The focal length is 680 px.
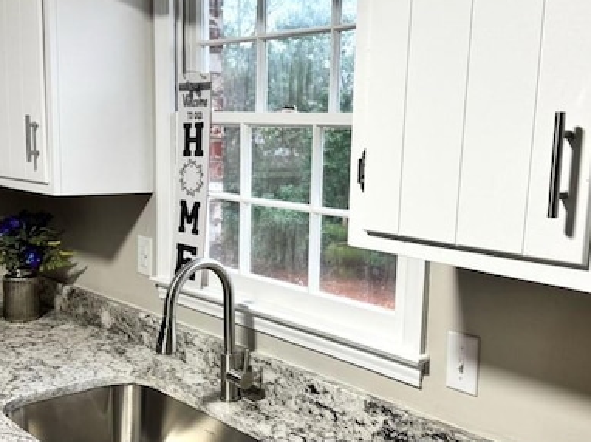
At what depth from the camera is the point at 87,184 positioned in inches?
80.3

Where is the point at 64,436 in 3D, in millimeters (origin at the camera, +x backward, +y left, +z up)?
(-1838, 620, -580)

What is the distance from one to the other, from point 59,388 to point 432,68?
4.41 ft

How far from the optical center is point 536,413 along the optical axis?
4.02 feet

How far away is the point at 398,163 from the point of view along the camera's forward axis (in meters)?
1.07

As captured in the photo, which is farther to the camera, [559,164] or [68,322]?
[68,322]

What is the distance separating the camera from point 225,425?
63.6 inches

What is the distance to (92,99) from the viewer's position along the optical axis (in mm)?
2036

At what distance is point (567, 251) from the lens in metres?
0.87

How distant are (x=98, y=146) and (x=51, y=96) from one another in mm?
187

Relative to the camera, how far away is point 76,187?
2.03 metres

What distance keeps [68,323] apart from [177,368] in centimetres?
69

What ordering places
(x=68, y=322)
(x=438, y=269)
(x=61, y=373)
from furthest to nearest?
(x=68, y=322), (x=61, y=373), (x=438, y=269)

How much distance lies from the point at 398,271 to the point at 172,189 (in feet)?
2.90

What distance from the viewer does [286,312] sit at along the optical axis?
1763mm

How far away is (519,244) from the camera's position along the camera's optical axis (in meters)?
0.92

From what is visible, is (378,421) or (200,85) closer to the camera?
(378,421)

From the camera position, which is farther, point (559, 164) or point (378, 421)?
point (378, 421)

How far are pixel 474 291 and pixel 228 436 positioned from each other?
70cm

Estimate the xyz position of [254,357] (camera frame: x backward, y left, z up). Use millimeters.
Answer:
(-1782, 107, -359)

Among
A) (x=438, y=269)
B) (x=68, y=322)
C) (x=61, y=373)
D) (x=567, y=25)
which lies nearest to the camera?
(x=567, y=25)

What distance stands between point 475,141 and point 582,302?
1.30ft

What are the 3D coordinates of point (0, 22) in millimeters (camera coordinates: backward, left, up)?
(-2191, 925, 624)
